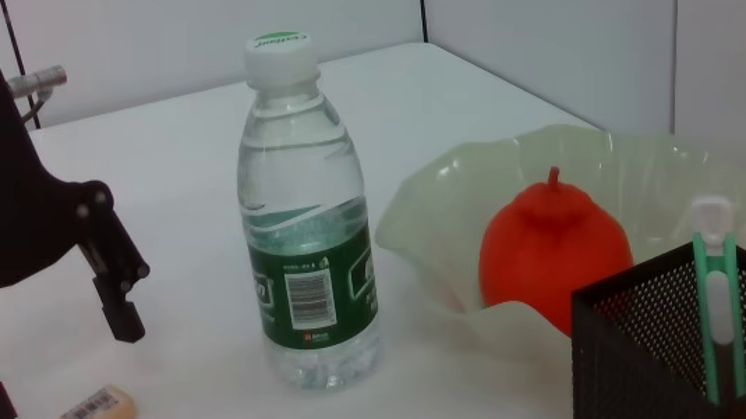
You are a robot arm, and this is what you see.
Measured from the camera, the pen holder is 275 mm away.
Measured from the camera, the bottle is 390 mm away.
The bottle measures 57 mm across.
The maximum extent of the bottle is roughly 181 mm.
